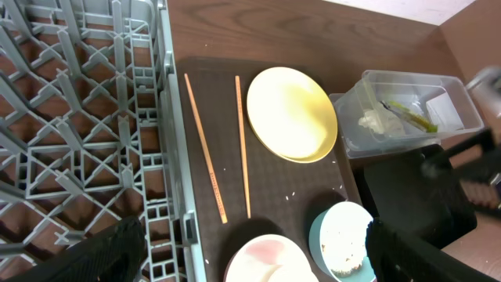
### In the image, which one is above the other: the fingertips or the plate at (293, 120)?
The plate at (293, 120)

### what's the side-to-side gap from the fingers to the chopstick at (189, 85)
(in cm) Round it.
10 to the left

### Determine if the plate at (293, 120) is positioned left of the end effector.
No

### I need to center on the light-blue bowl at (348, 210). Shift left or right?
right

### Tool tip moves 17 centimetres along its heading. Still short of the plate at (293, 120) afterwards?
Yes

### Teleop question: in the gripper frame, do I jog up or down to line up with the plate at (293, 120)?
down

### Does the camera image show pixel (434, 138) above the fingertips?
Yes

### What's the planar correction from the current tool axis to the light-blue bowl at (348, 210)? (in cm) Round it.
16 to the right and 22 down

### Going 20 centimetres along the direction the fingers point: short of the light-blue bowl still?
Yes

